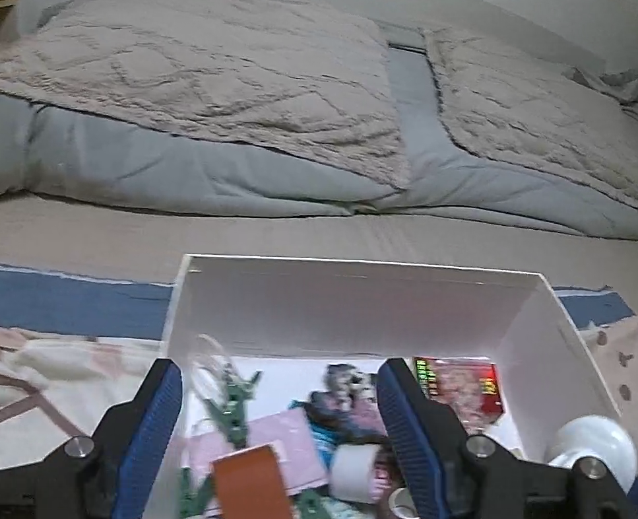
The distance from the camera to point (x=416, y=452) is 3 in.
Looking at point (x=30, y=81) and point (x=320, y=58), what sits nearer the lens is point (x=30, y=81).
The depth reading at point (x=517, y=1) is 34 in.
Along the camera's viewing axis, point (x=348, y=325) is 13 in out.
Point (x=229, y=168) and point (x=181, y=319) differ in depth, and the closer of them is point (x=181, y=319).
